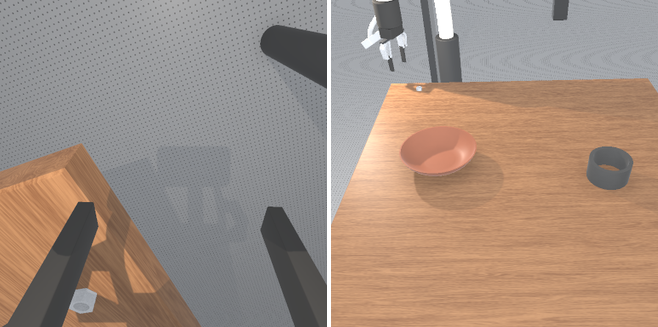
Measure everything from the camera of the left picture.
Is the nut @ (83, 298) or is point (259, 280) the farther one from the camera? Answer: Point (259, 280).
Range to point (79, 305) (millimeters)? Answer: Maybe 181 millimeters.
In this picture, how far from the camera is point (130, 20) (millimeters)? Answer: About 753 millimeters from the camera.
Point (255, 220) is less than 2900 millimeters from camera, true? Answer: Yes
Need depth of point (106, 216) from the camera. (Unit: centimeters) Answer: That's 14.9 centimeters.
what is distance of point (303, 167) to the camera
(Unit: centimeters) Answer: Roughly 100.2 centimeters.
